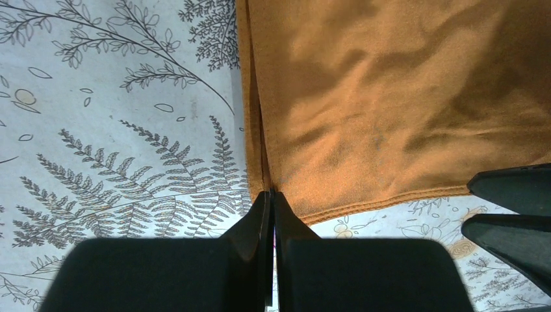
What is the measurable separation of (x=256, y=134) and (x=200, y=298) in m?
0.120

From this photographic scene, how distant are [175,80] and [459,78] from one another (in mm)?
144

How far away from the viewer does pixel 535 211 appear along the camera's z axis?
138mm

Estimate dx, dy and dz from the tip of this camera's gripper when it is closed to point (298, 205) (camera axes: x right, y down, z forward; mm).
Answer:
(16, 10, 26)

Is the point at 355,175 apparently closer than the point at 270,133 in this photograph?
No

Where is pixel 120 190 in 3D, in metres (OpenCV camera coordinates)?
(-0.088, 0.018, 0.156)

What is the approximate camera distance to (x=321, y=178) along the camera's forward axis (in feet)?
0.547

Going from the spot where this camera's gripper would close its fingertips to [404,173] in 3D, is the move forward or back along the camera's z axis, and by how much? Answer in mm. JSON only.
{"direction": "forward", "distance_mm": 25}

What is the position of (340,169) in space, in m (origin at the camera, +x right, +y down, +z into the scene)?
(0.038, 0.006, 0.166)

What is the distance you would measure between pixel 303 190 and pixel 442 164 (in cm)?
8.9

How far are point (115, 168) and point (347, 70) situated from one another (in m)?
0.130

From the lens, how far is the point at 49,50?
115 mm

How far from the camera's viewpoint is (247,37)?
122 millimetres

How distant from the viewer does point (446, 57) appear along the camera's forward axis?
5.43 inches

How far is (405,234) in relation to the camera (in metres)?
0.215

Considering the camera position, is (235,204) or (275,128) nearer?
(275,128)

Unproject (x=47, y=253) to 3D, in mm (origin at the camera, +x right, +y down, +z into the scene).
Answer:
(-143, 59, 172)

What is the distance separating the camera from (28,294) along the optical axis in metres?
0.188

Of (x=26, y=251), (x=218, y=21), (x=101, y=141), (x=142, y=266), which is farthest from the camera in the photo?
(x=26, y=251)

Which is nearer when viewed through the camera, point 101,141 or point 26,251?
point 101,141

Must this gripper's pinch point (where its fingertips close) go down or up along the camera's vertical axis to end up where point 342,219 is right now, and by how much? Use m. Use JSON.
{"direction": "down", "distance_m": 0.023}

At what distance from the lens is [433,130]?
0.524 ft

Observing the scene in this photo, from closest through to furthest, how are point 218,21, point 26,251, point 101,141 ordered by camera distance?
1. point 218,21
2. point 101,141
3. point 26,251

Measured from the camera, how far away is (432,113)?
6.05 inches

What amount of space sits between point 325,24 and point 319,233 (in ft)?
0.445

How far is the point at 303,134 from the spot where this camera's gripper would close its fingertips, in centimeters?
3.6

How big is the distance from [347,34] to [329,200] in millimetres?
97
